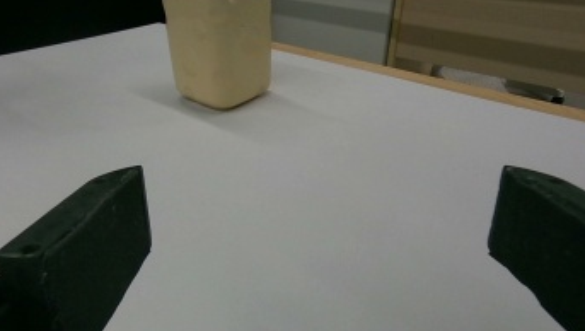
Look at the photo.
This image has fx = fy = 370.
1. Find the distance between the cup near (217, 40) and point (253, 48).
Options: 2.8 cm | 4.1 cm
4.1 cm
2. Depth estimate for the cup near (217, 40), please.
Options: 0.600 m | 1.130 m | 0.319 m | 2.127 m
0.319 m
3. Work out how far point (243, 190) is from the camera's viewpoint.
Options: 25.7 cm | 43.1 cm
25.7 cm
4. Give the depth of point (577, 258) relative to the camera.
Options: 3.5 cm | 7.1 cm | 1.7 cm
7.1 cm
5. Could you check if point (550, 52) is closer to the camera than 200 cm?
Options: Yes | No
Yes
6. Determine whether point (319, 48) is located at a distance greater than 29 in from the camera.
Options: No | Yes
Yes
